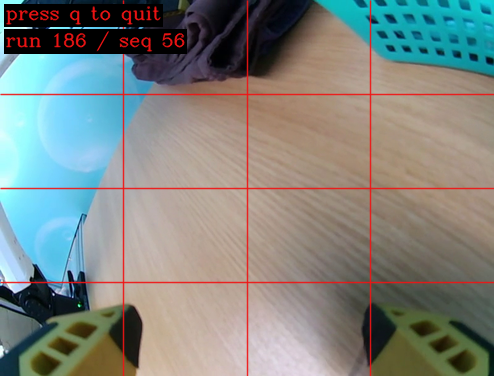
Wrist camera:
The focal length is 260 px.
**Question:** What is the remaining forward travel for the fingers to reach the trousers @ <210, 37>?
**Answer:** 20.4 cm

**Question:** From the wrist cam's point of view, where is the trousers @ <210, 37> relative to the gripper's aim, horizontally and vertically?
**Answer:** Left: 4.4 cm, then up: 12.1 cm

